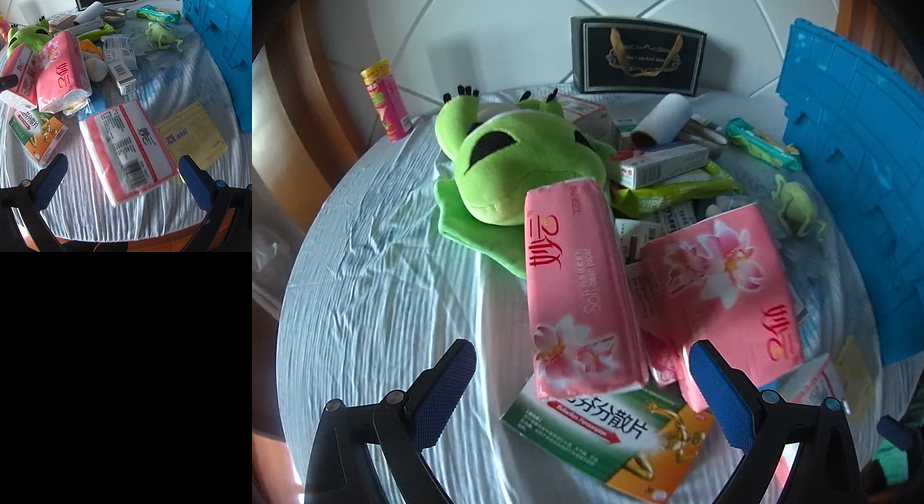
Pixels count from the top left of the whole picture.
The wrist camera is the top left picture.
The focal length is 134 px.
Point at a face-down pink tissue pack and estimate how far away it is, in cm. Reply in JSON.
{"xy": [130, 147], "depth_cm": 14.5}
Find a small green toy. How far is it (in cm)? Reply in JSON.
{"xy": [161, 33], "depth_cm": 24.8}
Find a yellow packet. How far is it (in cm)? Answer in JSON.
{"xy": [191, 134], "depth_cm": 18.4}
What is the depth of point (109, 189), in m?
0.131
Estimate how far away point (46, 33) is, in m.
0.247
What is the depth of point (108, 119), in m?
0.162
